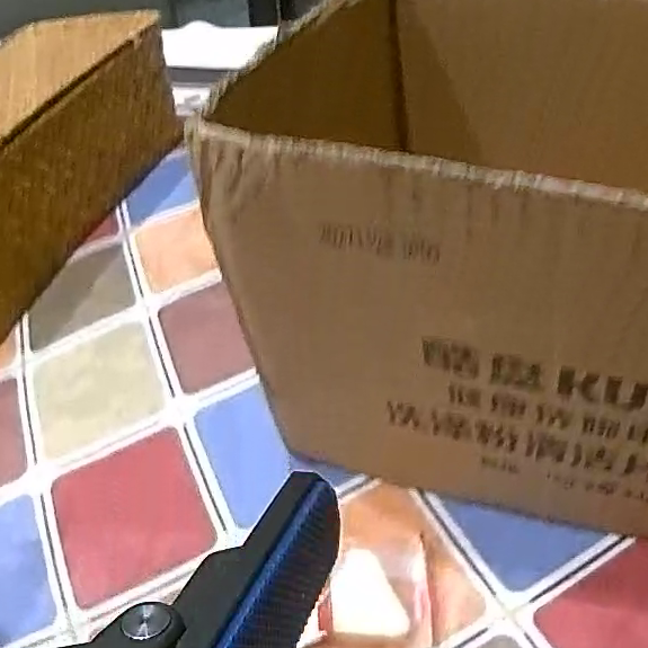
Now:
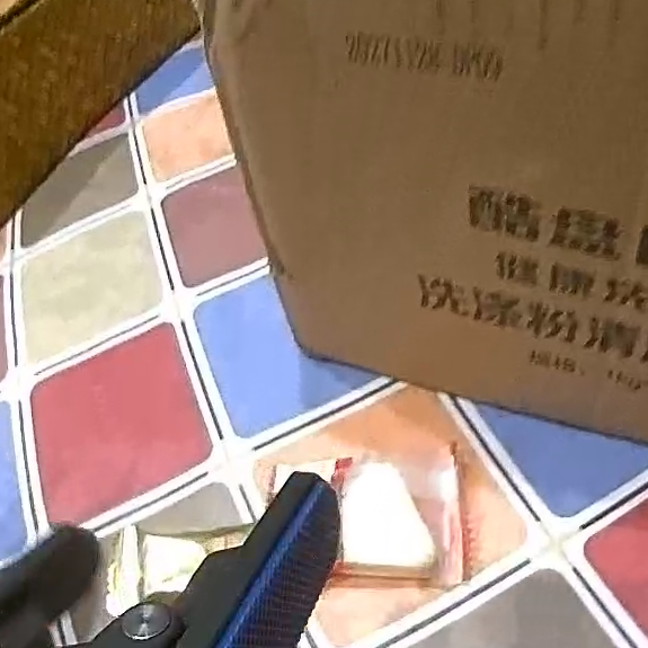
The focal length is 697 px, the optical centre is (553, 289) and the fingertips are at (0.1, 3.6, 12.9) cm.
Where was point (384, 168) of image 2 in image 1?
[354, 321]
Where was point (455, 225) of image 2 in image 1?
[413, 365]
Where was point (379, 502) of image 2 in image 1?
[361, 582]
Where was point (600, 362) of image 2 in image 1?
[538, 466]
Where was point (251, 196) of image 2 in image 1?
[244, 329]
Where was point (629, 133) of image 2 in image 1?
[541, 302]
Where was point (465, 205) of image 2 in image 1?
[420, 350]
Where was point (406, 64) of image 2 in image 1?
[366, 248]
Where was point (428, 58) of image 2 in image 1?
[383, 244]
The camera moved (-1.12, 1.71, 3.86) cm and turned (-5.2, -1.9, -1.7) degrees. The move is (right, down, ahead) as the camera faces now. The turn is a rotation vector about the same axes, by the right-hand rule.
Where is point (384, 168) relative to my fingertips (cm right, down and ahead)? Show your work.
Match in image 1: (354, 321)
Lens distortion: small
Corrected for the turn = (354, 321) rotated by (5.2, 1.9, 1.7) degrees = (379, 252)
Shift in y = 252 - 168 = 84 px
Pixels from centre = 252 - 289 = -37 px
Depth = (focal length · move down - pixels from centre · move ahead) / shift = (697 · 1.71 - (-37) · 3.86) / 84 = (1191.87 - (-142.82)) / 84 = 1334.69 / 84 = 15.9 cm
Right of the camera = (x - centre x) · depth / focal length = (384 - 553) · 15.9 / 697 = -3.9 cm
Down from the camera = (y - centre y) · depth / focal length = (168 - 289) · 15.9 / 697 = -2.8 cm
Offset = (right, down, depth) - fingertips = (-3.9, -2.8, 15.9) - (0.1, 3.6, 12.9) = (-4.0, -6.4, 3.0) cm
If I closed now, would that point be between the fingertips? no
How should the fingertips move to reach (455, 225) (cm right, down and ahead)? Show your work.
Match in image 1: (413, 365)
Lens distortion: small
Corrected for the turn = (413, 365) rotated by (5.2, 1.9, 1.7) degrees = (436, 297)
Shift in y = 297 - 225 = 72 px
Pixels from centre = 297 - 289 = 8 px
Depth = (focal length · move down - pixels from centre · move ahead) / shift = (697 · 1.71 - 8 · 3.86) / 72 = (1191.87 - 30.88) / 72 = 1160.99 / 72 = 16.1 cm
Right of the camera = (x - centre x) · depth / focal length = (455 - 553) · 16.1 / 697 = -2.3 cm
Down from the camera = (y - centre y) · depth / focal length = (225 - 289) · 16.1 / 697 = -1.5 cm
Offset = (right, down, depth) - fingertips = (-2.3, -1.5, 16.1) - (0.1, 3.6, 12.9) = (-2.4, -5.1, 3.2) cm
If I closed now, would that point be between the fingertips? no
